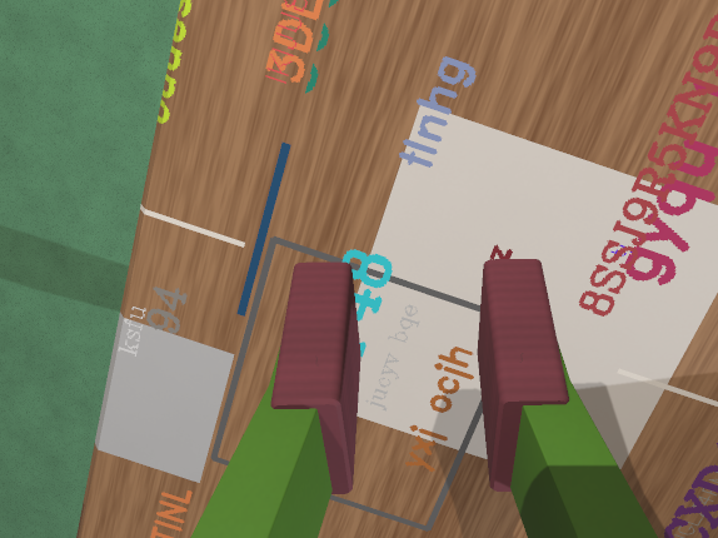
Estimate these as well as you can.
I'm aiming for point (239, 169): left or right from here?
Left
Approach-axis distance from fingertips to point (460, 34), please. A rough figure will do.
~6 centimetres
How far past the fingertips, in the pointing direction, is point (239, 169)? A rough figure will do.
~6 centimetres
